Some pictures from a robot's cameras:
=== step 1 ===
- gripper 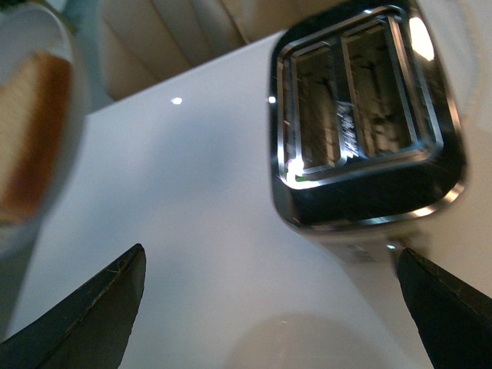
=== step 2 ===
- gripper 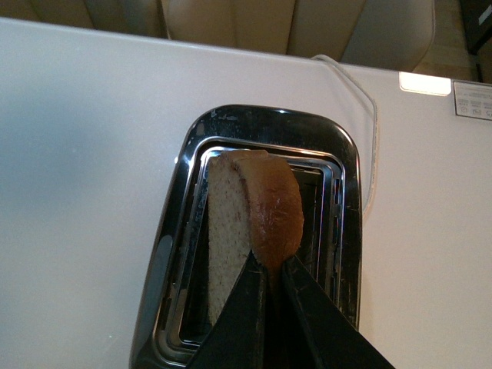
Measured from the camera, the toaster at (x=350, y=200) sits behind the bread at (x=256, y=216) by 15.3 centimetres.
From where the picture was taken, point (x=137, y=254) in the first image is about 9.2 centimetres away.
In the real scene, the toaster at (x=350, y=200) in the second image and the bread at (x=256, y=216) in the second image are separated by 17.3 centimetres, point to point.
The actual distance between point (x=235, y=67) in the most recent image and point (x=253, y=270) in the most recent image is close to 50.6 centimetres.
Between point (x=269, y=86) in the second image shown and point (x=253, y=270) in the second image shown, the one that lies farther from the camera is point (x=269, y=86) in the second image shown.
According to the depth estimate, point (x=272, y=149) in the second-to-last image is 30.0 centimetres from the camera.
